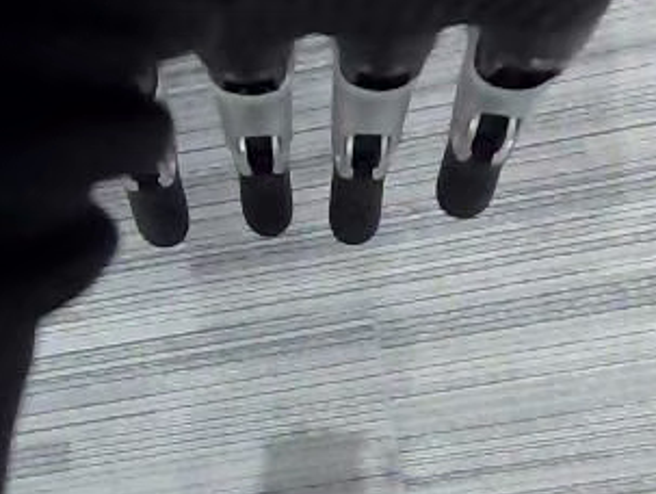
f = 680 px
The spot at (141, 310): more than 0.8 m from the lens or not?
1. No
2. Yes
1
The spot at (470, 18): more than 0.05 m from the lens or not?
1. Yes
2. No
1
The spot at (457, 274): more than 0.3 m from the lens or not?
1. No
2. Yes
2
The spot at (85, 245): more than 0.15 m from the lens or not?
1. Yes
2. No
2
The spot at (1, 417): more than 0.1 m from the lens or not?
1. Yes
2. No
2
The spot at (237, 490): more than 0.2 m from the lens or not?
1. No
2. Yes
2
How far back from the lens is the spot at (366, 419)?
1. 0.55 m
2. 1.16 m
1
